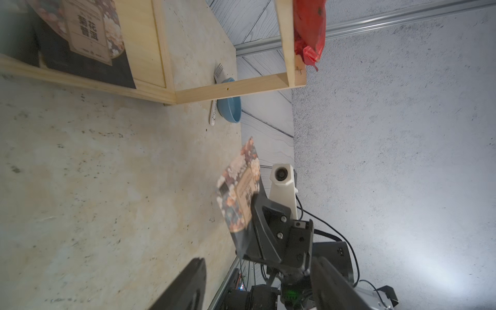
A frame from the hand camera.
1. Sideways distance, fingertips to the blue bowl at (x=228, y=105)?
68 mm to the left
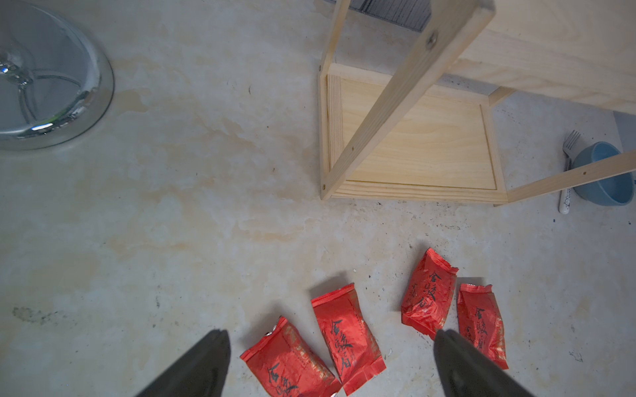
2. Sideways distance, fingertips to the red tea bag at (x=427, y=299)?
124 mm to the right
